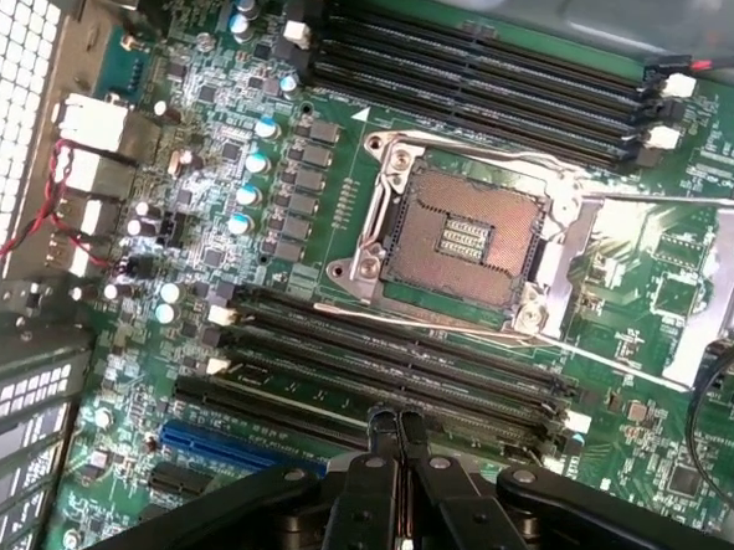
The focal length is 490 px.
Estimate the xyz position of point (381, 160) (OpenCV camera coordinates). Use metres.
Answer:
(0.006, -0.048, 0.205)

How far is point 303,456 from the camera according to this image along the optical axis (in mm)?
214

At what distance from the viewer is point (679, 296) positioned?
204mm

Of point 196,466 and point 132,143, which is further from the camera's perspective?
point 196,466

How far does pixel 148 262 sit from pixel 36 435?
0.083 m

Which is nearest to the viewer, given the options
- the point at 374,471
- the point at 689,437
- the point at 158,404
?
the point at 374,471

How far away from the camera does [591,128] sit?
0.659 ft

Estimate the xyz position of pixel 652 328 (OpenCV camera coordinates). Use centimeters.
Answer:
(12.0, 2.2, 20.5)

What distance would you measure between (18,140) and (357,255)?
12.9cm

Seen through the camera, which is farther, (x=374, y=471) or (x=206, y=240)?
(x=206, y=240)

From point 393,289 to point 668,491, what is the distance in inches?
5.75

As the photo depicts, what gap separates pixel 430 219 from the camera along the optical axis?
8.10 inches

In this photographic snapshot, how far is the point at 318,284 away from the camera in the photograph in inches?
8.29

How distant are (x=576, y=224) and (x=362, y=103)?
101 millimetres

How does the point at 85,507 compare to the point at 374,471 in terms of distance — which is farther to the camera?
the point at 85,507

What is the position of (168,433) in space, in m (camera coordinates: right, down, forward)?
(-0.085, 0.068, 0.205)

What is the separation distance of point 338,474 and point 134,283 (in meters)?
0.148

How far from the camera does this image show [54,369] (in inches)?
7.51

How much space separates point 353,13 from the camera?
0.667 ft

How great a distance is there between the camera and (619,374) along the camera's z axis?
0.206 metres

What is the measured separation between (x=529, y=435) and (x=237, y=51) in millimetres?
204

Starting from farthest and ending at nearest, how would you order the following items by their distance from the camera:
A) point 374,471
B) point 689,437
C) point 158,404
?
point 158,404 > point 689,437 > point 374,471

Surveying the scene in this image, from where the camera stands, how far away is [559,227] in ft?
0.668
